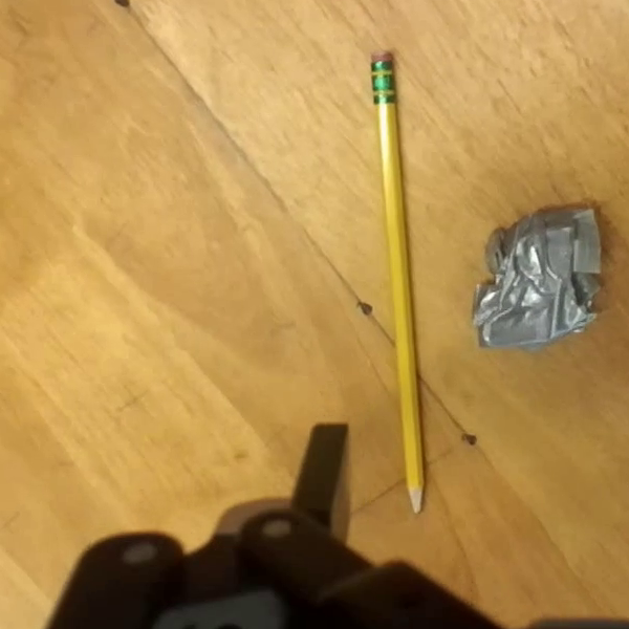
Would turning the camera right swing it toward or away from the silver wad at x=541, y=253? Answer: toward
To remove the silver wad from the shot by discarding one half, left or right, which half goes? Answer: right
